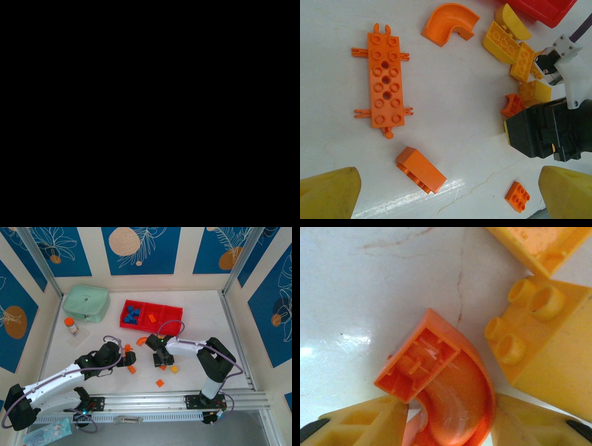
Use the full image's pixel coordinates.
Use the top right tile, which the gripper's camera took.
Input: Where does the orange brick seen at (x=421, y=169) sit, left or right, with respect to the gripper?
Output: left
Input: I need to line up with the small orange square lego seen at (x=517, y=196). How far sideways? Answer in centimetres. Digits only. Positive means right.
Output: 10.2
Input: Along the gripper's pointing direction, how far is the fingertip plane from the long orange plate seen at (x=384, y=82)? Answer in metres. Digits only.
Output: 0.110
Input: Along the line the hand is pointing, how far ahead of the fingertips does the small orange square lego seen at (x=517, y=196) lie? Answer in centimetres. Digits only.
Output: 11.1
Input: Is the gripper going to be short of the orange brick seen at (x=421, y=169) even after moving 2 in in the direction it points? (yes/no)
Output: Yes.
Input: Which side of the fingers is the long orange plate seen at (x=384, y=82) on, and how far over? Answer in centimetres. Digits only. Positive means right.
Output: -6.6
